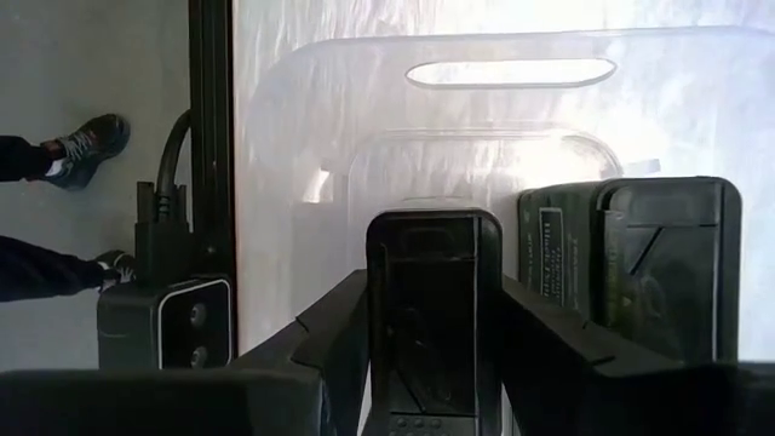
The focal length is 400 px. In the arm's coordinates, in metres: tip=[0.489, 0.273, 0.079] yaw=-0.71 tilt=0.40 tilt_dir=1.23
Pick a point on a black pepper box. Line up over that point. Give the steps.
Black pepper box: pixel (435, 304)
Going straight down, the gripper lands at: (430, 288)
Error right in the picture: about 0.003 m
Error up in the picture: about 0.000 m
Picture right, in the arm's axes = (cos(yaw), sin(yaw)) = (cos(-0.71), sin(-0.71)) = (0.758, -0.652)
Picture up, in the arm's axes = (-sin(yaw), cos(yaw)) = (0.652, 0.758)
Move = error right * picture right + error up * picture up = 0.003 * (0.758, -0.652) + 0.000 * (0.652, 0.758) = (0.002, -0.002) m
Target = tip + move = (0.489, 0.273) + (0.002, -0.002) = (0.491, 0.271) m
Distance to move = sqrt(0.002^2 + (-0.002)^2) = 0.003 m
Lined up to begin with (within 0.02 m)? 0.003 < 0.02, so yes
